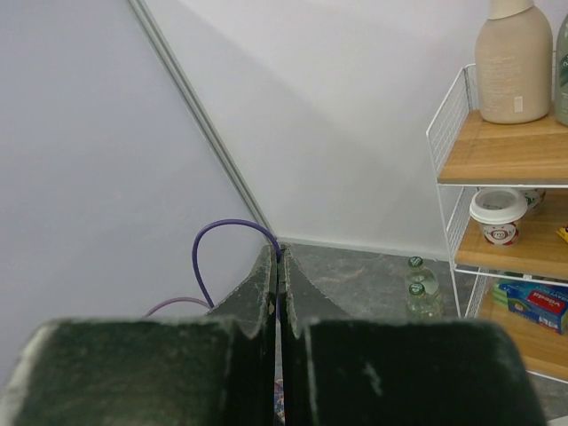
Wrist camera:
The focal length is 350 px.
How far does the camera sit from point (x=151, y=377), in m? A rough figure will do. approx. 0.03 m
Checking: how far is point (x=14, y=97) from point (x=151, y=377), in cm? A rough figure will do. approx. 86 cm
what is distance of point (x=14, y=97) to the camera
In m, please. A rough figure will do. approx. 0.68 m
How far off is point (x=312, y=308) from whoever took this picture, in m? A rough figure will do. approx. 0.08 m
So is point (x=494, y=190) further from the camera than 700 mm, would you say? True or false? false
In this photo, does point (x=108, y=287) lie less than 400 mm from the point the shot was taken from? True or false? false
